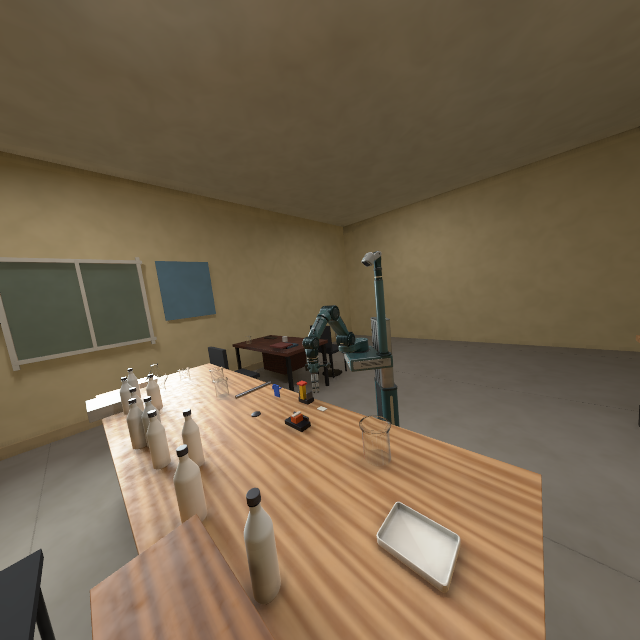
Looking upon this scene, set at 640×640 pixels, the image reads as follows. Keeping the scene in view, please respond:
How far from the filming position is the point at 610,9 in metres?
1.885

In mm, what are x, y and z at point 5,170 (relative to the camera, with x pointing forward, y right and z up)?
(2751, -3756, 1785)

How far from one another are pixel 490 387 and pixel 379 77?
3.911 metres

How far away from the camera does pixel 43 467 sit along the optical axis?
2.486m

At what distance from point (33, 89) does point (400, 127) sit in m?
3.775

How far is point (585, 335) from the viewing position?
4312 millimetres

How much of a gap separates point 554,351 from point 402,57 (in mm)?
5244

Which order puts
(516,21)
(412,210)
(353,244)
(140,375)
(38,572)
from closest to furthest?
(38,572) < (516,21) < (140,375) < (412,210) < (353,244)

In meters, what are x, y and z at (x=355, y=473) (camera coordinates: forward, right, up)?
(0.895, 0.138, -0.596)

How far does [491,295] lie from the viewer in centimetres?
517.7

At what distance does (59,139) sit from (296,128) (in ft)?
8.937

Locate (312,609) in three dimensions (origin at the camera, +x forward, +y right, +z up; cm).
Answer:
(52.3, -1.7, -65.7)

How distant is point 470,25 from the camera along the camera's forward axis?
1895 mm

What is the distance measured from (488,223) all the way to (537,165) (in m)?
1.152

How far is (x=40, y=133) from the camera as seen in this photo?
253.1 cm

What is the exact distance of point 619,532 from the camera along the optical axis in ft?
4.396

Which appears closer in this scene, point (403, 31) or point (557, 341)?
point (403, 31)

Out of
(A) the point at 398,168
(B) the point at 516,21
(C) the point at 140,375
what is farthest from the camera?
(A) the point at 398,168

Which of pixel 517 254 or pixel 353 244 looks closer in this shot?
pixel 517 254

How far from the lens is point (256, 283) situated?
5230 millimetres

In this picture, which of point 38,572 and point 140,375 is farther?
point 140,375

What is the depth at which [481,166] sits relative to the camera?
436.6 centimetres

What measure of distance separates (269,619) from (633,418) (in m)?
3.697
